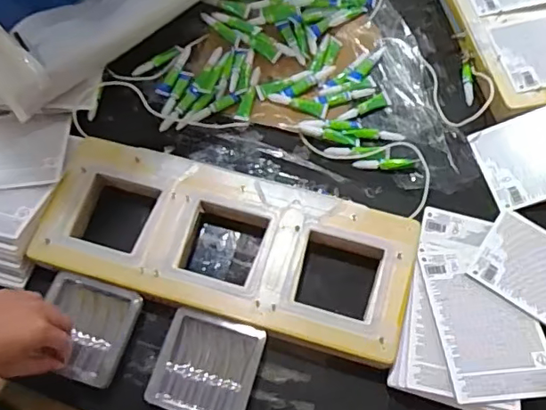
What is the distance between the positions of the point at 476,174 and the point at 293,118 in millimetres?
245

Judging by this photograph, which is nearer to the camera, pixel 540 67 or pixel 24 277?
pixel 24 277

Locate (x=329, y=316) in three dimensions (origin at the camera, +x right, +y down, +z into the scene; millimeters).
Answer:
(60, 120, 567)

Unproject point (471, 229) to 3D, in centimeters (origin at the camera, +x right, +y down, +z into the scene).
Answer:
(24.0, 3.0, 63.9)

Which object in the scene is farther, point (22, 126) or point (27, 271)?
point (22, 126)

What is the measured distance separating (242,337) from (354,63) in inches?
15.97

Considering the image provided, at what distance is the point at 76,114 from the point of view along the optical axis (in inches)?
27.49

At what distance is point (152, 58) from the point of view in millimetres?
747

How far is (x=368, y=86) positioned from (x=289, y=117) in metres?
0.119

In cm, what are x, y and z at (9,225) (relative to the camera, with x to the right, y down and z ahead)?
(-29.5, 2.3, 59.1)

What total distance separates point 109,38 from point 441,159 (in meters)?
0.469

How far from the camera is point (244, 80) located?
2.380ft

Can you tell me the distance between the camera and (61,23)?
26.72 inches

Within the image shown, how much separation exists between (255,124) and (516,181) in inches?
13.37

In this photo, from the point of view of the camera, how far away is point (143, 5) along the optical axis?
2.380 ft

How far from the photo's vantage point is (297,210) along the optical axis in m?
0.615

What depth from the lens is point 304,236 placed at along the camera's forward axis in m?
0.605

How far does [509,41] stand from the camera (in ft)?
2.345

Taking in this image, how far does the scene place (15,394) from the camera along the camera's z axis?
1.910ft

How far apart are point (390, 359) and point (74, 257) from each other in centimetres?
36.4
